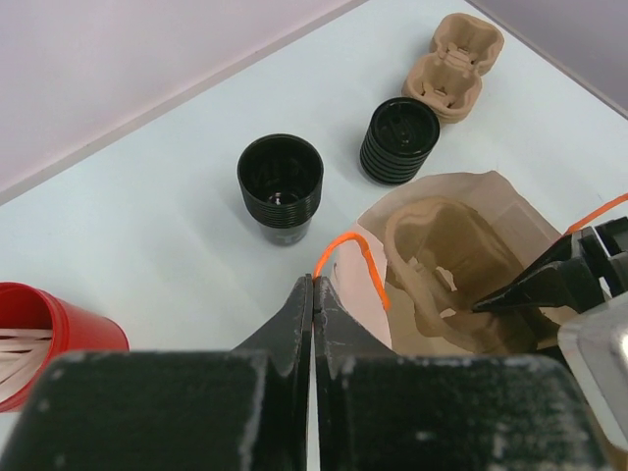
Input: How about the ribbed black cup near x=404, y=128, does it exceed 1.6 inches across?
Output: Yes
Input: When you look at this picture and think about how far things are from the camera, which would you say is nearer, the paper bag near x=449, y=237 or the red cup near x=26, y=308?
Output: The paper bag is nearer the lens.
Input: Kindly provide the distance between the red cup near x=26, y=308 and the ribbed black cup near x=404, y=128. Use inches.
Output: Roughly 19.0 inches in a straight line.
